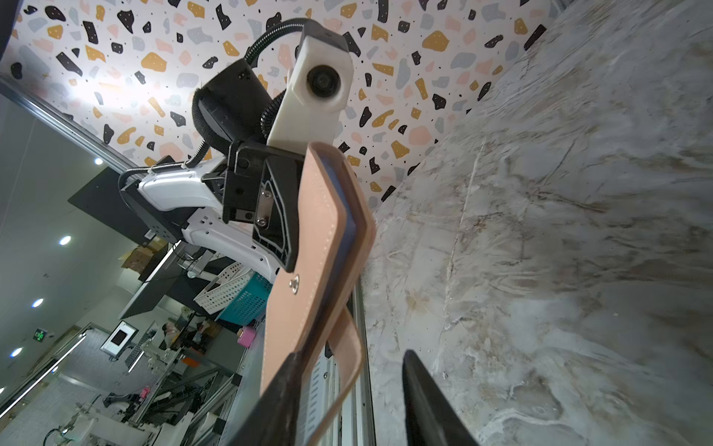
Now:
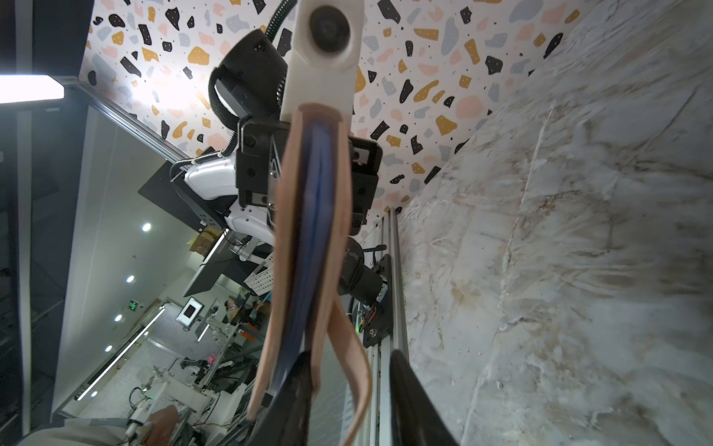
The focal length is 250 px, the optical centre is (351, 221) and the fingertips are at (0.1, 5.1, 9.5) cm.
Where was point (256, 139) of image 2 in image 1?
[249, 162]
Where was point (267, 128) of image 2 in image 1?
[261, 153]
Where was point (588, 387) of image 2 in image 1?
[507, 367]
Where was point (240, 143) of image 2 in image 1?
[232, 164]
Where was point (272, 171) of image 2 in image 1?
[264, 191]
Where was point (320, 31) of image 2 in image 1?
[316, 81]
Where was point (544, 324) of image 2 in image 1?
[478, 321]
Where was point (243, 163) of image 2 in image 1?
[232, 182]
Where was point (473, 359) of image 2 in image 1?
[424, 356]
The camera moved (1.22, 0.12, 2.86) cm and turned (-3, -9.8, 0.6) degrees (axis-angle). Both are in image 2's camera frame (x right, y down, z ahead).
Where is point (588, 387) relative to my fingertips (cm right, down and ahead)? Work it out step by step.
In image 1: (507, 367)
Lens distortion: small
Corrected for the turn = (507, 367) rotated by (3, 9.8, -0.6) degrees = (570, 366)
Shift in y = 366 - 387 = -21 px
Pixels from centre = 366 - 221 = 145 px
Depth = (focal length × move down - pixels from centre × move ahead) / shift = (250 × 0.12 - 145 × 2.86) / (-21) = (30 - 414.7) / (-21) = -384.7 / (-21) = 18.3 cm
Right of the camera ≈ 17.4 cm
Down from the camera ≈ 11.3 cm
Offset = (right, down, depth) - fingertips = (17.4, 11.3, 18.3) - (0.1, 5.1, 9.5) = (17.3, 6.2, 8.8) cm
Between the fingers? no
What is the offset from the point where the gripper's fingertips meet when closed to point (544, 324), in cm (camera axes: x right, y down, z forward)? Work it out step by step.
In image 1: (478, 321)
Lens distortion: small
Corrected for the turn = (478, 321) rotated by (3, 9.8, -0.6) degrees = (535, 315)
Shift in x = 535 - 544 = -9 px, too small to triangulate
Estimated depth ≈ 22.7 cm
Right of the camera ≈ 17.6 cm
Down from the camera ≈ 8.7 cm
Offset = (right, down, depth) - fingertips = (17.6, 8.7, 22.7) - (0.1, 5.1, 9.5) = (17.5, 3.6, 13.2) cm
Between the fingers? no
